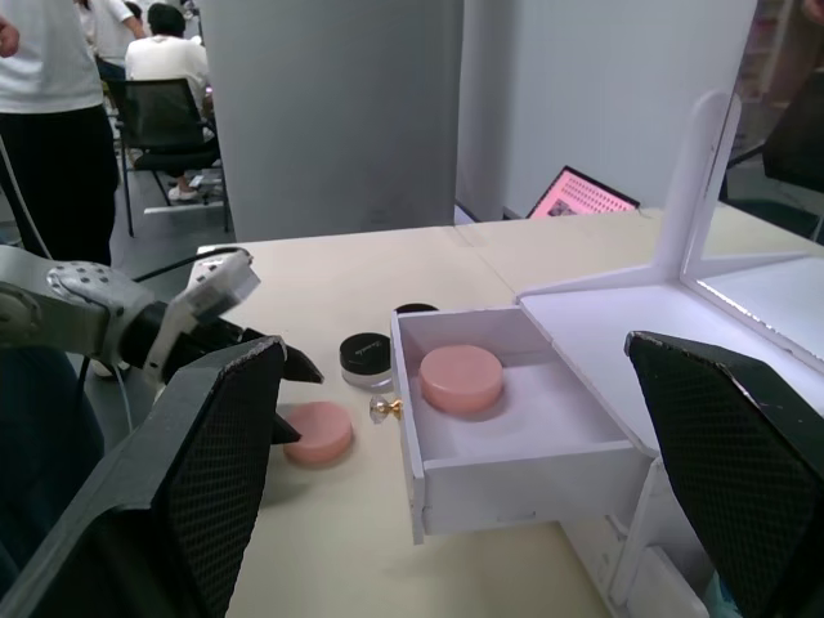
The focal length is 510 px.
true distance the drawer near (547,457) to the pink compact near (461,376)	4.0 in
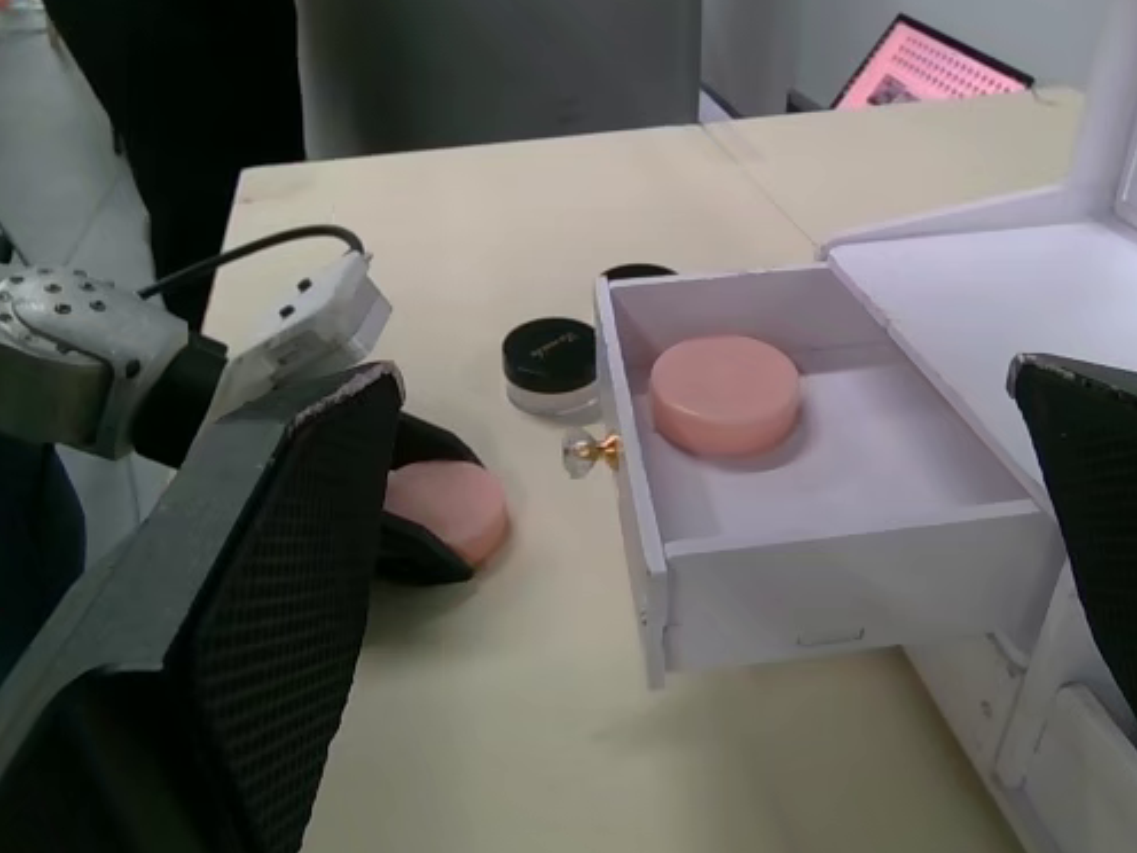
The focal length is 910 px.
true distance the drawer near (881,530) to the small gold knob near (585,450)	3.8 in
